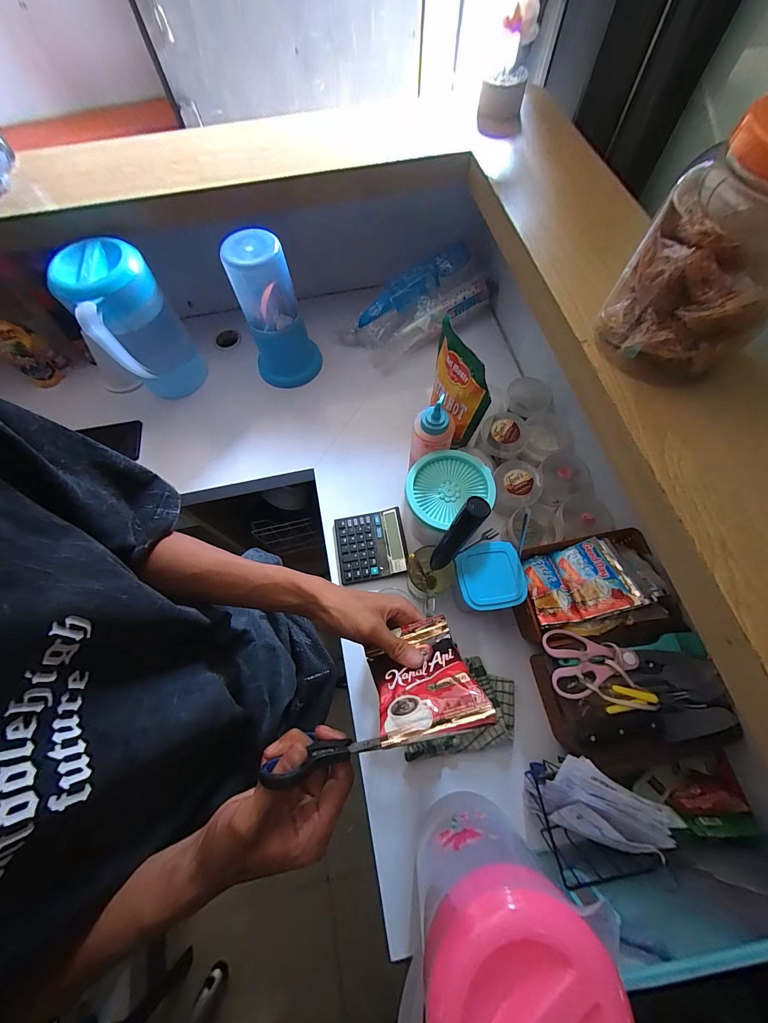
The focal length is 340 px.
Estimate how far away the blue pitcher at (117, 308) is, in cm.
67.9
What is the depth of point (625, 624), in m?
0.48
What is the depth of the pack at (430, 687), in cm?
31.1
